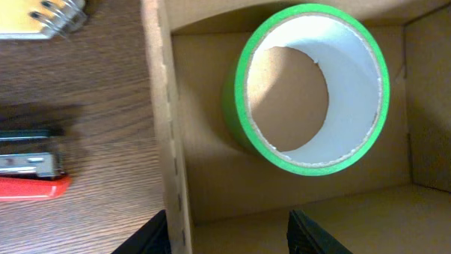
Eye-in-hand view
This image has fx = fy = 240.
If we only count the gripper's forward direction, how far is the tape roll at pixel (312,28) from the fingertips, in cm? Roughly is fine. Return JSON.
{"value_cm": 8}
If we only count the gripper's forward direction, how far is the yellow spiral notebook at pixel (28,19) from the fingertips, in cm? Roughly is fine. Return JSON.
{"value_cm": 8}
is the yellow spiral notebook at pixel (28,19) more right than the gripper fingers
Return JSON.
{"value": false}
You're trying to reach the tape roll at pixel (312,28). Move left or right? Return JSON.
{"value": "right"}
